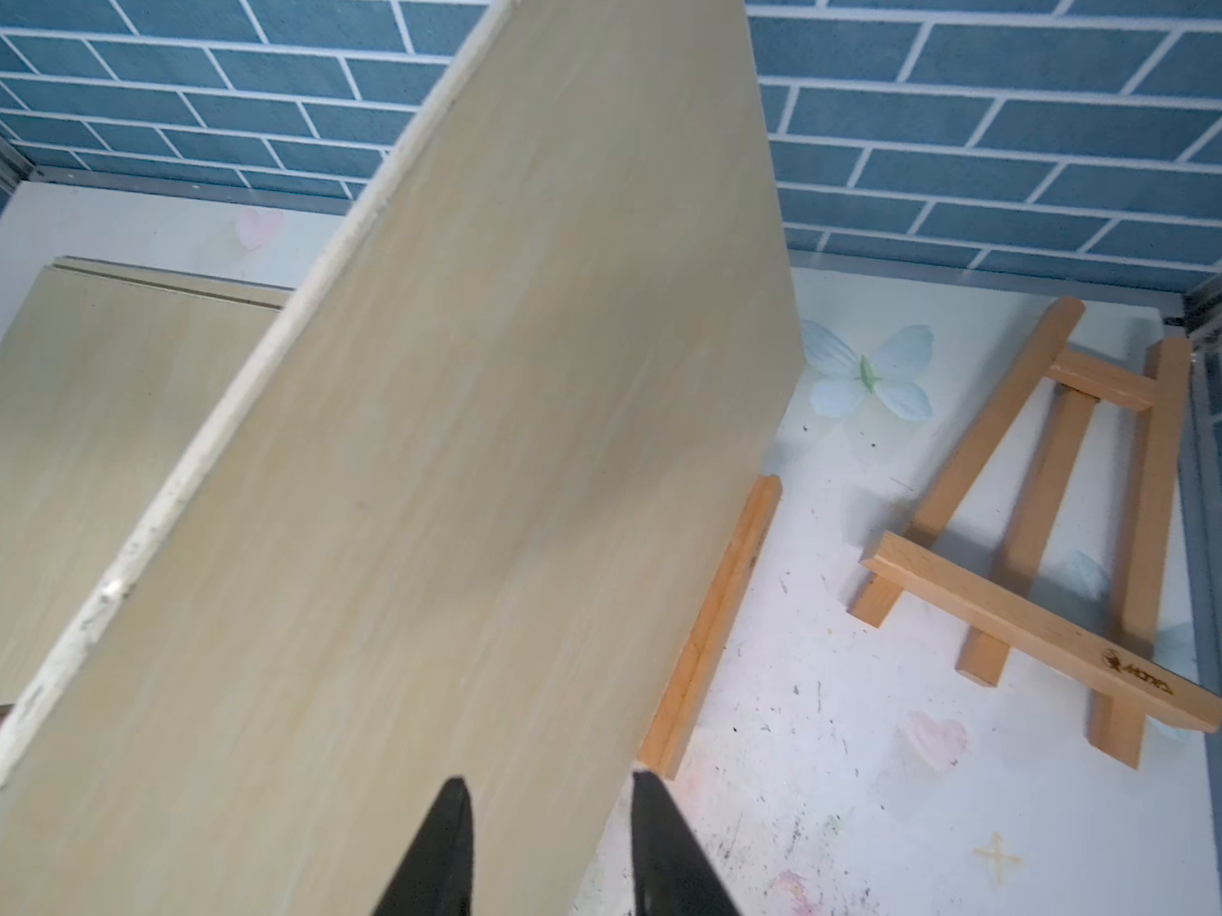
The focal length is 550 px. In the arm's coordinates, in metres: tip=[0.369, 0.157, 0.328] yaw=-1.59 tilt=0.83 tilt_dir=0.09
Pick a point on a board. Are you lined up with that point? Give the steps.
Board: pixel (400, 596)
Where the gripper would land, going straight down: (584, 742)
Error right in the picture ≈ -0.045 m
Error up in the picture ≈ 0.042 m
Picture right, in the arm's axes = (cos(yaw), sin(yaw)) = (cos(-1.59), sin(-1.59)) = (-0.019, -1.000)
Picture up, in the arm's axes = (-sin(yaw), cos(yaw)) = (1.000, -0.019)
Move = error right × picture right + error up × picture up = -0.045 × (-0.019, -1.000) + 0.042 × (1.000, -0.019) = (0.043, 0.044) m
New position = tip + move = (0.369, 0.157) + (0.043, 0.044) = (0.412, 0.201) m
Length of the move = √(0.043² + 0.044²) = 0.062 m
Lined up (within 0.02 m)? 0.062 ≥ 0.02, so no
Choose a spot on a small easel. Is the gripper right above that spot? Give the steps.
Small easel: pixel (1134, 688)
Where the gripper would land, going straight down: (584, 742)
Error right in the picture ≈ 0.323 m
Error up in the picture ≈ 0.027 m
Picture right, in the arm's axes = (cos(yaw), sin(yaw)) = (cos(-1.59), sin(-1.59)) = (-0.019, -1.000)
Picture up, in the arm's axes = (-sin(yaw), cos(yaw)) = (1.000, -0.019)
Move = error right × picture right + error up × picture up = 0.323 × (-0.019, -1.000) + 0.027 × (1.000, -0.019) = (0.021, -0.324) m
New position = tip + move = (0.369, 0.157) + (0.021, -0.324) = (0.390, -0.167) m
Length of the move = √(0.021² + (-0.324)²) = 0.325 m
Lined up (within 0.02 m)? 0.325 ≥ 0.02, so no
